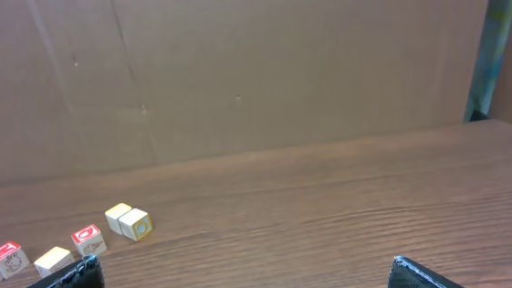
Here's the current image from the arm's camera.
Prompt: How far ahead of the fingertips is the pale block at (7, 256), measured along the gripper's pointing direction, in centimeters? Reply in plain English.
Response: It's 21.7 centimetres.

Prompt: Approach-axis distance from fingertips to the white block at (87, 238), please. Answer in centimeters. Reply in plain English.
Response: It's 23.6 centimetres.

Prompt: How far is the pale block at (7, 256) displaced sideways from the gripper fingers, in centimeters? Reply in plain English.
Response: From here, 30.3 centimetres left.

Prompt: Which side would I find the white block at (87, 238) on relative to my fingers, left or right? Reply in plain English.
Response: Should be left.

